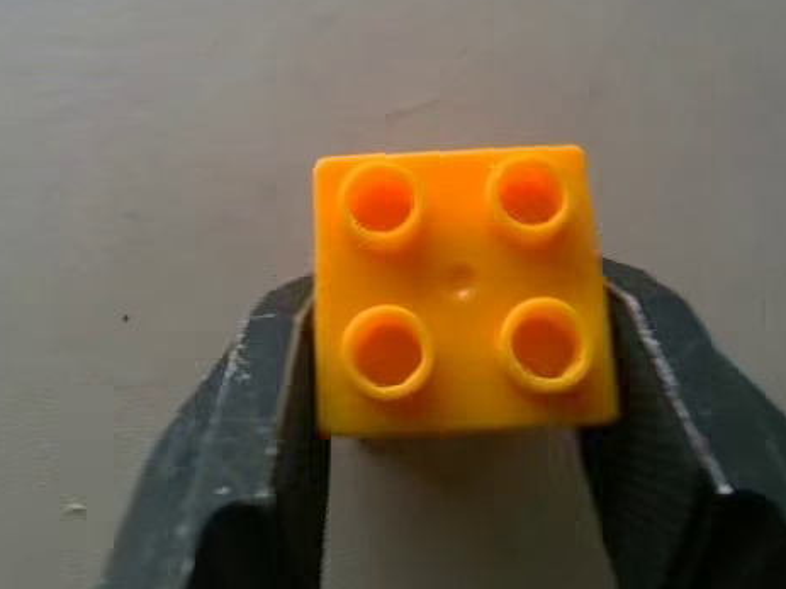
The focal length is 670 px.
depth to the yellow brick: 79 millimeters
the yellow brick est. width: 34 millimeters
